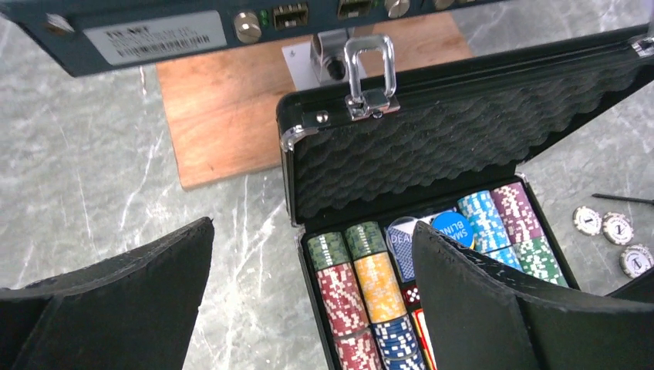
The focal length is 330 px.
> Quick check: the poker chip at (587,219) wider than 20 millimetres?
yep
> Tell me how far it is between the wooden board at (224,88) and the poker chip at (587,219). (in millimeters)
514 millimetres
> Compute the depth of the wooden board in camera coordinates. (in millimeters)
442 millimetres
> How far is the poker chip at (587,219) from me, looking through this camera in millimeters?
438 millimetres
